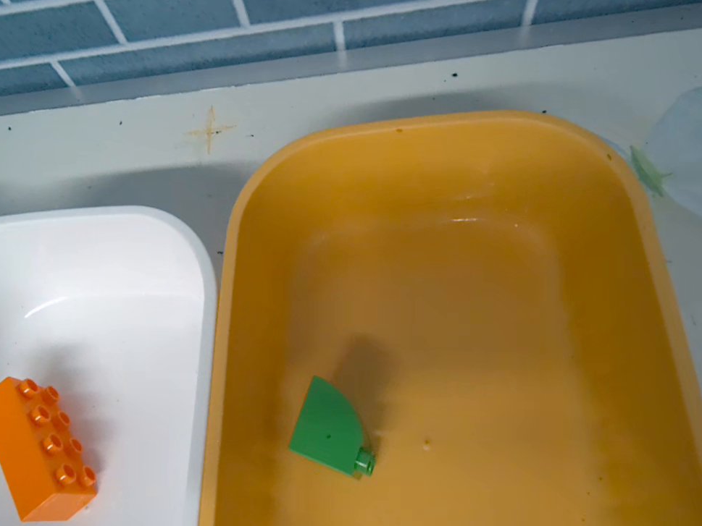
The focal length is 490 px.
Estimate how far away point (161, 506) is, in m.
0.236
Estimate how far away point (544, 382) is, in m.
0.224
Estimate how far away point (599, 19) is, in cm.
31.5
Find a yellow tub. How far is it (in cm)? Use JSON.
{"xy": [446, 267], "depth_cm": 25.2}
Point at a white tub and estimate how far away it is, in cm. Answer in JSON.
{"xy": [74, 300], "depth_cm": 28.2}
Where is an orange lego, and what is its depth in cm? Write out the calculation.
Location: (50, 481)
Opposite edges: (12, 377), (66, 519)
Apparent size = sqrt((66 - 12)^2 + (519 - 377)^2) = 152 px
True size ≈ 6.8 cm
Depth = focal length * true size / apparent size = 490 * 6.8 / 152 = 21.9 cm
